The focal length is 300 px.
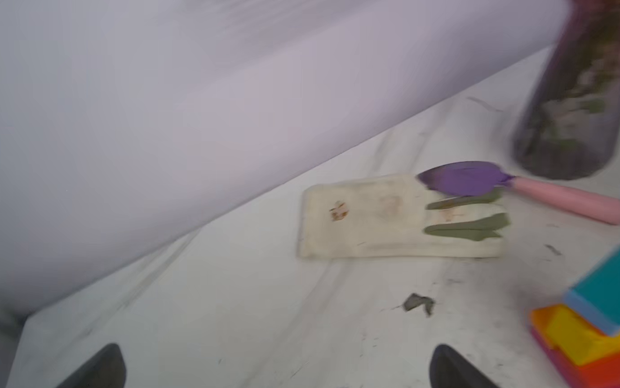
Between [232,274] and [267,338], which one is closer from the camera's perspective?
[267,338]

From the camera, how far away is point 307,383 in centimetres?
31.3

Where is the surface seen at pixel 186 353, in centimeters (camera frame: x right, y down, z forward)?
(-15.3, 18.2, 36.1)

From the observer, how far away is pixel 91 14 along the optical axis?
0.324 meters

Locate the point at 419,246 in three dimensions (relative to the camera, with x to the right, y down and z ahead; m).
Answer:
(0.130, 0.059, 0.385)

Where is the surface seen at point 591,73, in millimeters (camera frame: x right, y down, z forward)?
(286, -116, 342)

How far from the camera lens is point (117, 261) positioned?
49.5 centimetres

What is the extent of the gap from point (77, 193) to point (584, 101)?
0.645 meters

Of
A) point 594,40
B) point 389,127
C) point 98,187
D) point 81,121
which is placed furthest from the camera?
point 389,127

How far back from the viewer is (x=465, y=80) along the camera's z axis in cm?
61.1

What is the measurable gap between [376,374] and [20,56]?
1.652 ft

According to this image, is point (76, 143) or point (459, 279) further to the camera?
point (76, 143)

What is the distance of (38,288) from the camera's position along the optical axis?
462 mm

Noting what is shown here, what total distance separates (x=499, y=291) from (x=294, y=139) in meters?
0.339

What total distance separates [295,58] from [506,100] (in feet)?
1.208

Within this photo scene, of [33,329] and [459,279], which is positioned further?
[33,329]

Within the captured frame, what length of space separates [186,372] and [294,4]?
1.505 feet

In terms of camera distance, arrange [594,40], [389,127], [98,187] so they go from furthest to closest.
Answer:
1. [389,127]
2. [98,187]
3. [594,40]

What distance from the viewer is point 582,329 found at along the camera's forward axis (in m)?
0.238

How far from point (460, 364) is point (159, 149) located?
44.8cm

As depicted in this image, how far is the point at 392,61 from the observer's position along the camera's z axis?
525 mm

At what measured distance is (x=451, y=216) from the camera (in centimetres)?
40.4

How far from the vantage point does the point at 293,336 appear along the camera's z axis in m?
0.349
